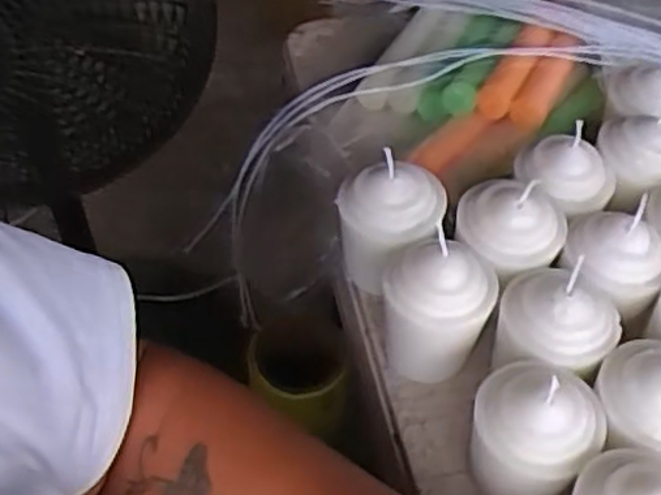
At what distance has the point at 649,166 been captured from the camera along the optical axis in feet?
1.570

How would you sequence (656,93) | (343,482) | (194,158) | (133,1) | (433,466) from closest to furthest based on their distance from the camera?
(343,482)
(433,466)
(656,93)
(133,1)
(194,158)

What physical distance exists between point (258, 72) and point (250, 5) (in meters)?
0.157

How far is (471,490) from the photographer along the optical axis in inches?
16.27

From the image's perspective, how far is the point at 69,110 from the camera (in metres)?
0.739

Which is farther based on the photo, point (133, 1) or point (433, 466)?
point (133, 1)

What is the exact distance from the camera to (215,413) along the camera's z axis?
37.6cm

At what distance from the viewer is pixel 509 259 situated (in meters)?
0.429

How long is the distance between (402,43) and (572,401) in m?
0.355

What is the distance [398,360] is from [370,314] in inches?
1.82

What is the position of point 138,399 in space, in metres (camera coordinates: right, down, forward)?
(-0.087, 0.069, 0.376)

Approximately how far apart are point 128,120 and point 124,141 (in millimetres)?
25

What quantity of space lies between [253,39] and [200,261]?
644 mm

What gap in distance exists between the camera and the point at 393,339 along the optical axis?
43.1 cm

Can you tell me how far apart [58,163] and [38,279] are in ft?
1.542

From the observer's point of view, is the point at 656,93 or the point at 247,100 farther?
the point at 247,100

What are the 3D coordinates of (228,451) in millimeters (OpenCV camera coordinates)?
(-45, 90, 366)

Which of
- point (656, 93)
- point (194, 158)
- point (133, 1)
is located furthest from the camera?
point (194, 158)

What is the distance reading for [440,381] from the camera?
446 millimetres

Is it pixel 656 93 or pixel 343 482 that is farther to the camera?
pixel 656 93

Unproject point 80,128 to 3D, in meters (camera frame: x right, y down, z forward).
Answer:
(-0.231, -0.110, 0.759)

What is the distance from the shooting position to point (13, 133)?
73.8 centimetres

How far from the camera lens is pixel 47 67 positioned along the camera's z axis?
2.280 ft
